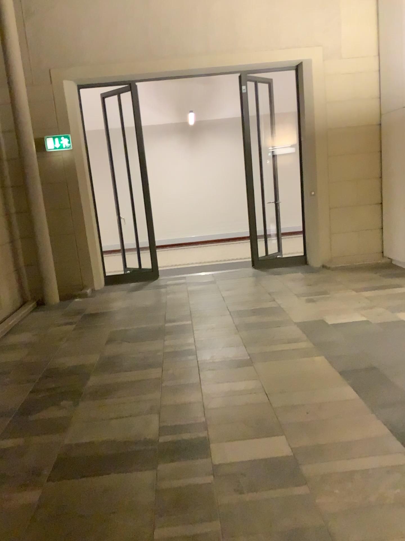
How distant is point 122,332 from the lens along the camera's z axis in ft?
15.6

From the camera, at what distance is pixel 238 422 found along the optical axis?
9.34 feet

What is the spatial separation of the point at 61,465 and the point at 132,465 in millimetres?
423

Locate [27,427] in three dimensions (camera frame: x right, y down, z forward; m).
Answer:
(-1.17, 1.09, 3.02)

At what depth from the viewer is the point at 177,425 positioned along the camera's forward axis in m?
2.89

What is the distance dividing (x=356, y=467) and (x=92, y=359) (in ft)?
8.33

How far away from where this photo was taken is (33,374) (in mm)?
3908

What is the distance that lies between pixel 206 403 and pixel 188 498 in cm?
97

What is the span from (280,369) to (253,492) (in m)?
1.45

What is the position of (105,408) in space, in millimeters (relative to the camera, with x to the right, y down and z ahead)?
(-682, 1016, 3182)

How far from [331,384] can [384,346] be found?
0.84 meters

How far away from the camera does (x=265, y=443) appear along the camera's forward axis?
2.59 m

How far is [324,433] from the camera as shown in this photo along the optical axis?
2.64 meters

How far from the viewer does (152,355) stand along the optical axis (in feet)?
13.4

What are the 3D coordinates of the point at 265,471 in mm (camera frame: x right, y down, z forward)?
(336, 1079, 2344)

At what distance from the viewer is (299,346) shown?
401 cm

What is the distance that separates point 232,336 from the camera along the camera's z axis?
173 inches
